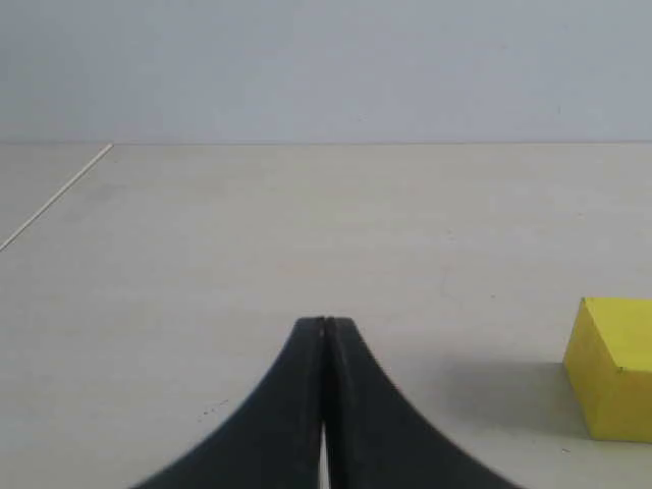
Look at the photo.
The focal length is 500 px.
<question>At which pixel can you see the cube, and how far away, in cm?</question>
<answer>(614, 369), 27 centimetres</answer>
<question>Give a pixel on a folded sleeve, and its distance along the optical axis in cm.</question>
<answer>No folded sleeve in view, so I can't say.</answer>
